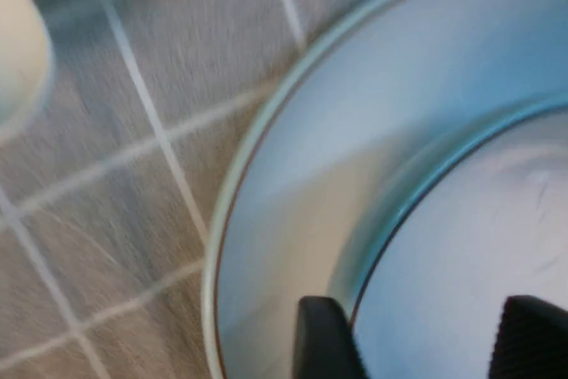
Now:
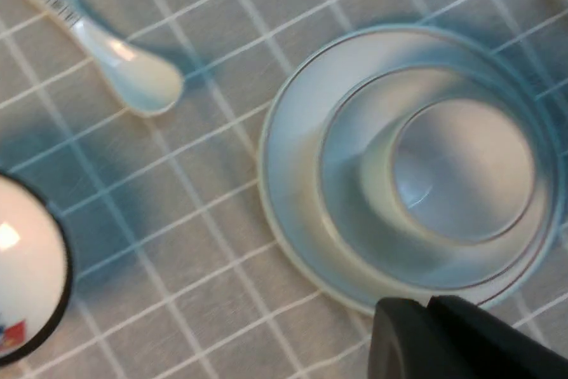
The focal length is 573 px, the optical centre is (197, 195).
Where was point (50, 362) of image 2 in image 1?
out of view
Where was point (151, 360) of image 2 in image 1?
out of view
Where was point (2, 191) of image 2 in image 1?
out of view
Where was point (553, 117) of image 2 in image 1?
out of view
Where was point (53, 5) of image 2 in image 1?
out of view
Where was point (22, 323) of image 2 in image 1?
out of view
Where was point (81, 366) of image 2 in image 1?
out of view
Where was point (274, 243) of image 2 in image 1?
out of view
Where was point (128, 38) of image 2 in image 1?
out of view
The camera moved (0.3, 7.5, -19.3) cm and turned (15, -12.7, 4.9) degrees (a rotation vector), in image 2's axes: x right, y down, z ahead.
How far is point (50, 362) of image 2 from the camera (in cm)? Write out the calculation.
Match in image 1: out of view, so can't triangulate
Estimated depth ≈ 34.5 cm
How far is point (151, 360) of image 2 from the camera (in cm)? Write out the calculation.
Match in image 1: out of view, so can't triangulate
Estimated depth ≈ 34.7 cm
